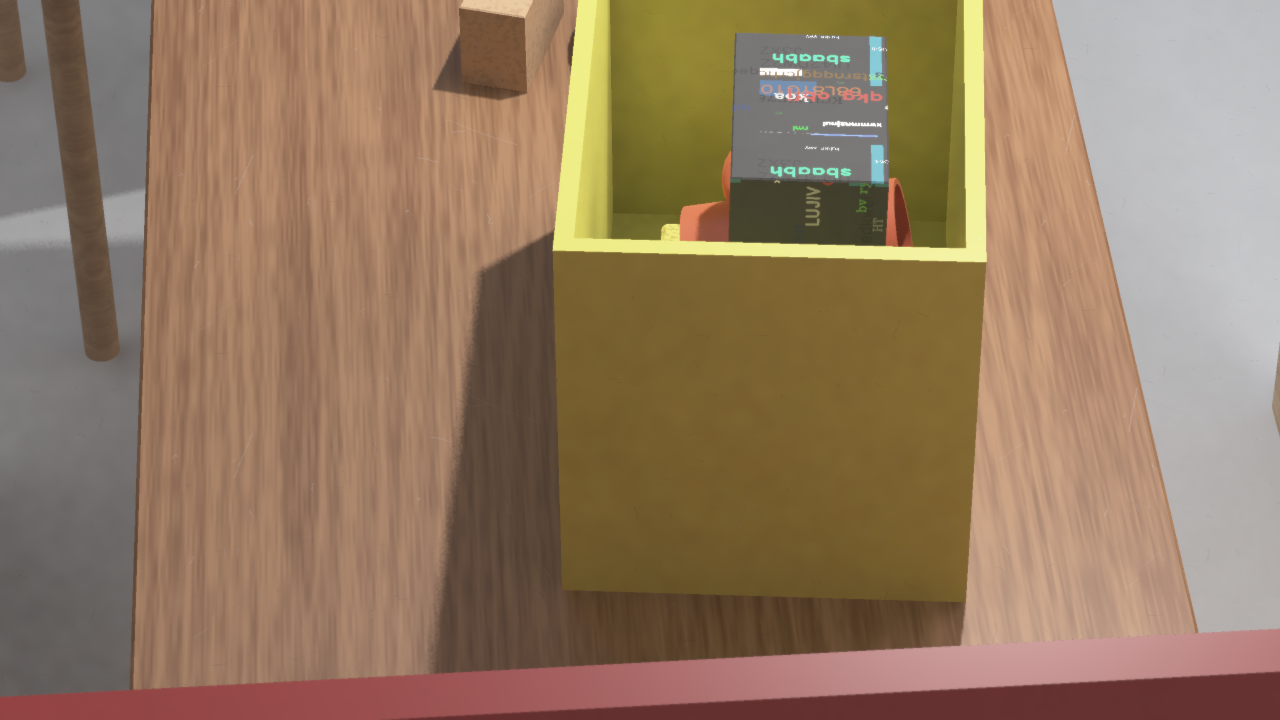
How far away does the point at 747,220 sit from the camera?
203.6cm

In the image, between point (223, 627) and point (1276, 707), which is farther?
point (223, 627)

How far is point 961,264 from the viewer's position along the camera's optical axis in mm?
1969

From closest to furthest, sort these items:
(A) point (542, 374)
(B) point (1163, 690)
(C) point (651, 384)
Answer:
(B) point (1163, 690)
(C) point (651, 384)
(A) point (542, 374)

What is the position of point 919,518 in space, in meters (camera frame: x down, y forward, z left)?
(0.077, 2.077, -0.136)

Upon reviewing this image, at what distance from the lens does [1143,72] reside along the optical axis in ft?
12.018

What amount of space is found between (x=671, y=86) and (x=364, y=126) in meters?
0.212

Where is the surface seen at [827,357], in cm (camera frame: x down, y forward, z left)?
(-0.1, 201.1, -8.8)

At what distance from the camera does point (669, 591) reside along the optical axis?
2.119 metres

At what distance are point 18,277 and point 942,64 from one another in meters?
1.386

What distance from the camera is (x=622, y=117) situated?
7.521 ft

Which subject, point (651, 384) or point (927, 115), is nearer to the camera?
point (651, 384)

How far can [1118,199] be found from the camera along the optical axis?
3.535 meters

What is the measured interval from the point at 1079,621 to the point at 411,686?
733mm

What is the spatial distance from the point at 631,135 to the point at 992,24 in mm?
276

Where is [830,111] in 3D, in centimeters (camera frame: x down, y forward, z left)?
(-12.0, 206.7, -9.2)

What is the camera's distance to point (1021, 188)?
2.355 meters

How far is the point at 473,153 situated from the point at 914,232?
253 mm

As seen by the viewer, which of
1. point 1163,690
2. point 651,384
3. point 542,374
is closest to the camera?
point 1163,690

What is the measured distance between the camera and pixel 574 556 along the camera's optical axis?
210.6cm

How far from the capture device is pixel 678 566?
2107 millimetres

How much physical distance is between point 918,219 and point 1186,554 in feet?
3.129

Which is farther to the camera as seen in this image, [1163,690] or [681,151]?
[681,151]
